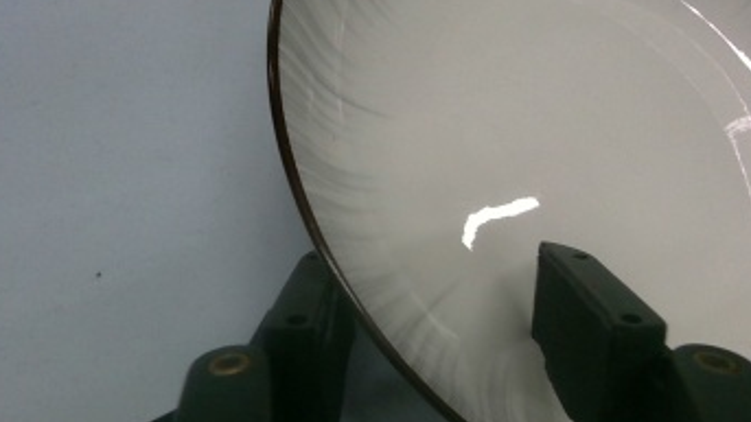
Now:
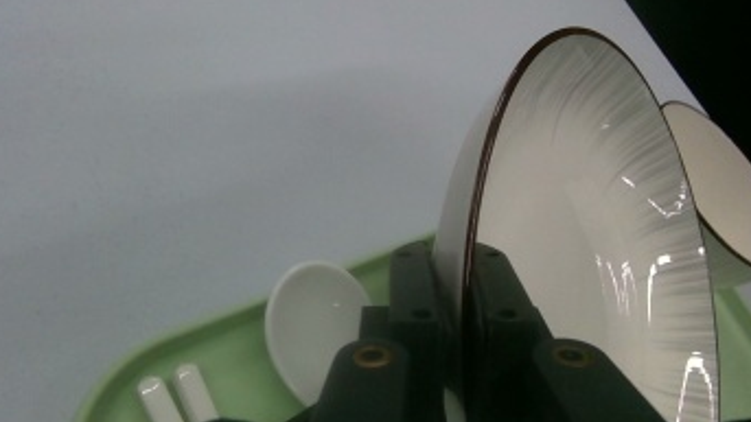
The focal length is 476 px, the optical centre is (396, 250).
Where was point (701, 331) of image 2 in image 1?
out of view
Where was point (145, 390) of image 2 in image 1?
out of view
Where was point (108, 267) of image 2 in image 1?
out of view
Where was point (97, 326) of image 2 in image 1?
out of view
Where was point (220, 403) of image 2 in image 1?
out of view
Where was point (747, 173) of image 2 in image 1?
out of view
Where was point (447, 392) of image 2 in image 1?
on the gripper
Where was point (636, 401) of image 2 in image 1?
on the gripper
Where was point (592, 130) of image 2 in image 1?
out of view
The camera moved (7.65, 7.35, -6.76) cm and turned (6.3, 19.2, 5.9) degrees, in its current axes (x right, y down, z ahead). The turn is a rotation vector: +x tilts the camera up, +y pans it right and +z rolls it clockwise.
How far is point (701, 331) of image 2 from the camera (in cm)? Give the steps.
Same point in image 1: out of view, so can't triangulate
Depth ≈ 19.9 cm
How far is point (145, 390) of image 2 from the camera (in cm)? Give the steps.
Same point in image 1: out of view, so can't triangulate
Depth ≈ 13.4 cm
